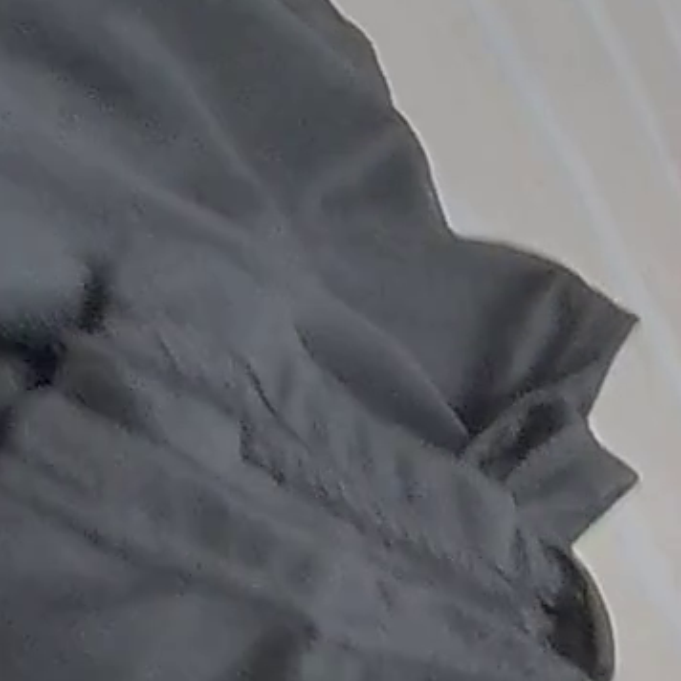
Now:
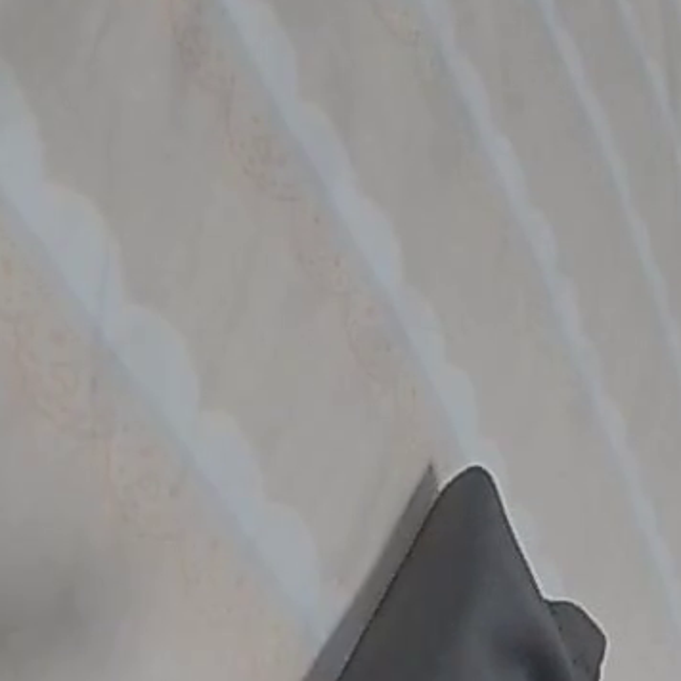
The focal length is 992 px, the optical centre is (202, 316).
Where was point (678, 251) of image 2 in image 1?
out of view
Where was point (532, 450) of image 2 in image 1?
out of view
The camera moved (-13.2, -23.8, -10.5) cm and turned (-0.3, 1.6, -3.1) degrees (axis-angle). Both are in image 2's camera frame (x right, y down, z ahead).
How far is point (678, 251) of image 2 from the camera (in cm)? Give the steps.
Match in image 1: out of view, so can't triangulate
Estimated depth ≈ 41.6 cm
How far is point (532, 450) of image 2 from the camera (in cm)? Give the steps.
Match in image 1: out of view, so can't triangulate
Estimated depth ≈ 30.0 cm
